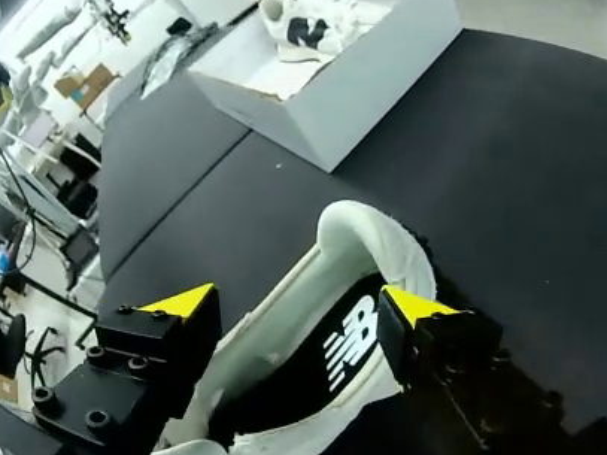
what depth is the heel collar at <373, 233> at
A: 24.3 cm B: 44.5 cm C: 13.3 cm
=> C
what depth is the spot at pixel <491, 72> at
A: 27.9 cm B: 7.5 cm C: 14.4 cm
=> A
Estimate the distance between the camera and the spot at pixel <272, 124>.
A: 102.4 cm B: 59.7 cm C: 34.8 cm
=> C
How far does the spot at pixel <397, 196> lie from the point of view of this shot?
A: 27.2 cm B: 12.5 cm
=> A
